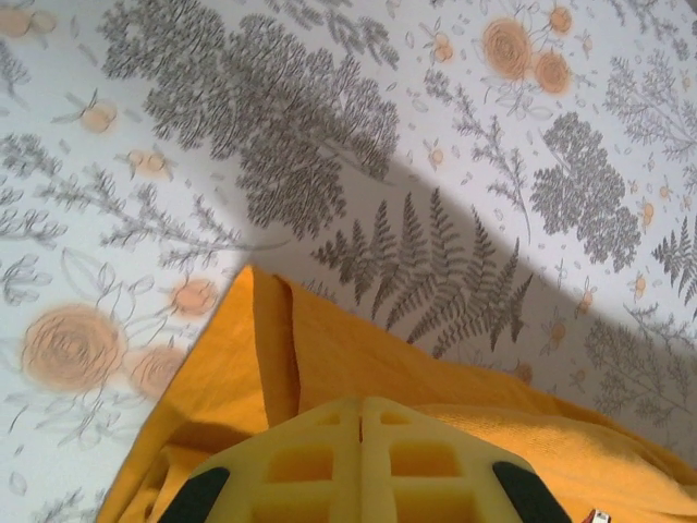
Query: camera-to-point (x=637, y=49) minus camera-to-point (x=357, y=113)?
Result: Point (x=637, y=49) sits 3.5 inches further back.
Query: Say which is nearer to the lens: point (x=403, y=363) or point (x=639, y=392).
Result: Point (x=403, y=363) is in front.
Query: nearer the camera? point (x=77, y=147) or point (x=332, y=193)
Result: The nearer one is point (x=77, y=147).
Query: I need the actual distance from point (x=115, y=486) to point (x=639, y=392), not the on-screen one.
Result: Close to 14.8 inches.
